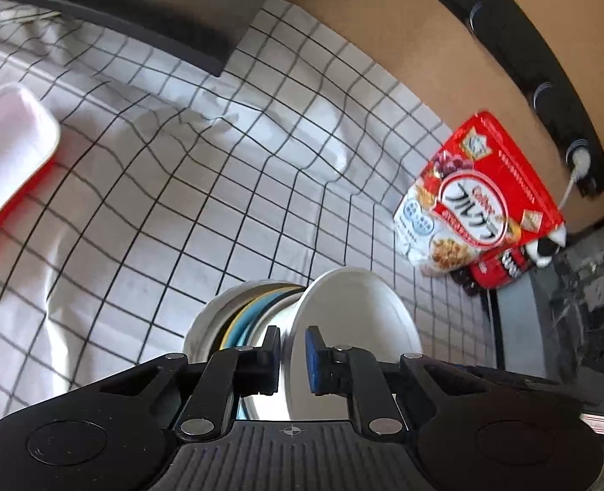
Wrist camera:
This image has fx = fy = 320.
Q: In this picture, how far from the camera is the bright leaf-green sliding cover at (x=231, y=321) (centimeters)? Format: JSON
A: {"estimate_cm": null}
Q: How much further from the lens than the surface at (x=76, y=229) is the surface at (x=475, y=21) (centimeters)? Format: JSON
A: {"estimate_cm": 6.7}
